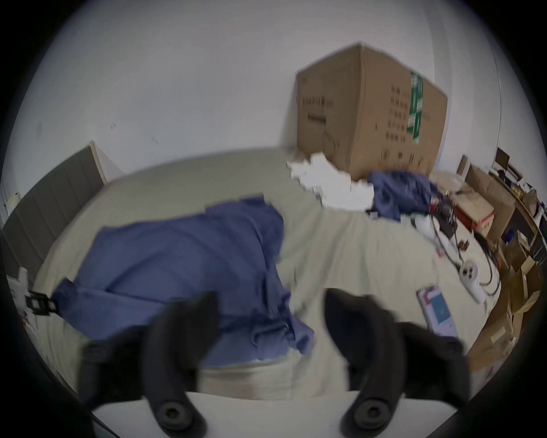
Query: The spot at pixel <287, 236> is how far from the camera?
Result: 13.3in
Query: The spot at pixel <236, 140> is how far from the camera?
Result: 35.7in
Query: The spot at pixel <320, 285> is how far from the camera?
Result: 9.7in
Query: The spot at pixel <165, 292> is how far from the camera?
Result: 8.8in
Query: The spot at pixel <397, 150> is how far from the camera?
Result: 16.8in
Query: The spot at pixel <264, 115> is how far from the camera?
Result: 33.0in
